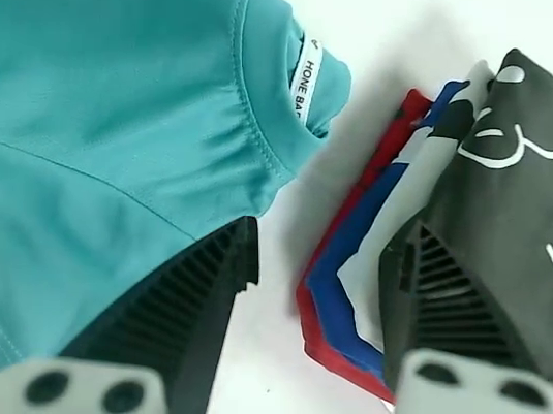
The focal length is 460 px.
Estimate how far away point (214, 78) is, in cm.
20.7
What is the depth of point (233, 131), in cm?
21.4
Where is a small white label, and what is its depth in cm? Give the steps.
Position in the image: (303, 84)
Edge pixels: (296, 112), (315, 38)
Span in the image = sqrt((315 - 296)**2 + (112 - 38)**2) = 76 px
Actual span ~ 3.5 cm
Depth = focal length * actual span / span in the image = 460 * 3.5 / 76 = 21.2 cm
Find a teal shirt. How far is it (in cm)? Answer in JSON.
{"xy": [122, 120], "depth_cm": 20.2}
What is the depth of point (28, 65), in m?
0.190
